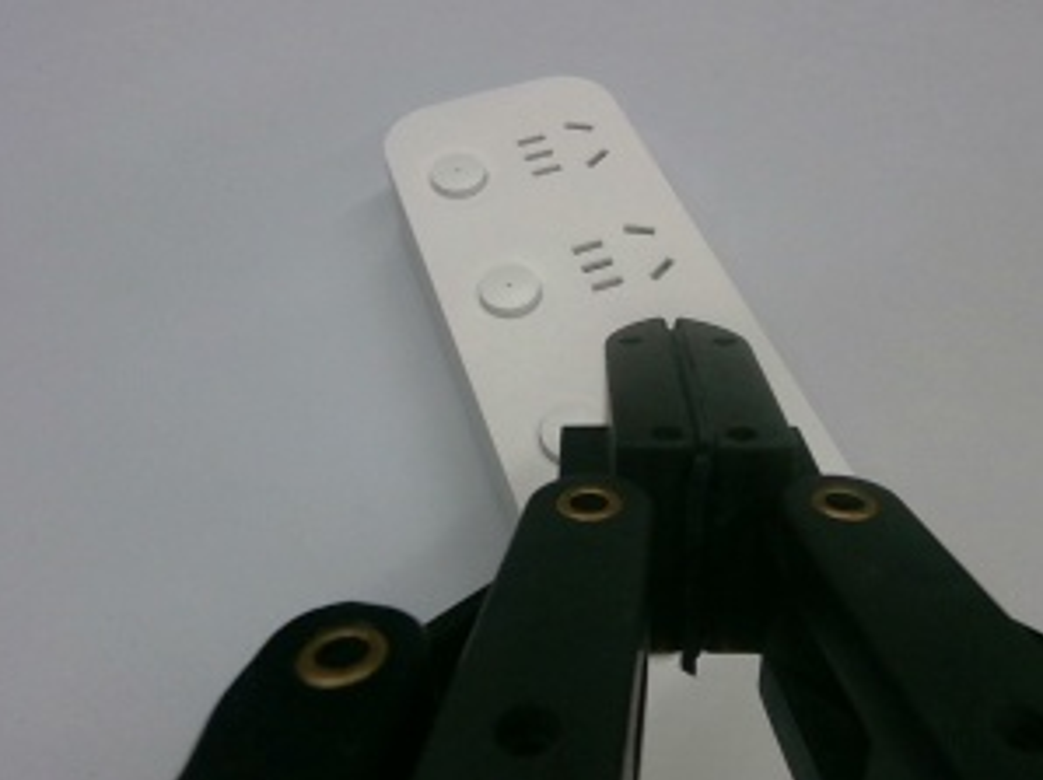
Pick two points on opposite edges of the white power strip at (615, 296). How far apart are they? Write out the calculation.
Physical size ≈ 6.8 cm
Opposite edges: (458, 357), (717, 258)
Apparent size = sqrt((717 - 458)^2 + (357 - 258)^2) = 277 px
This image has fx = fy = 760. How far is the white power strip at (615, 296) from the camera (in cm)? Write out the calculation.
Depth = focal length * physical size / apparent size = 760 * 6.8 / 277 = 18.7 cm
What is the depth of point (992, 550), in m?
0.183
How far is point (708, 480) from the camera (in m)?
0.086
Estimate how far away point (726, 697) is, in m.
0.133
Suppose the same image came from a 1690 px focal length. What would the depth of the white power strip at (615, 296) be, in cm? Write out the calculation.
Depth = focal length * physical size / apparent size = 1690 * 6.8 / 277 = 41.5 cm
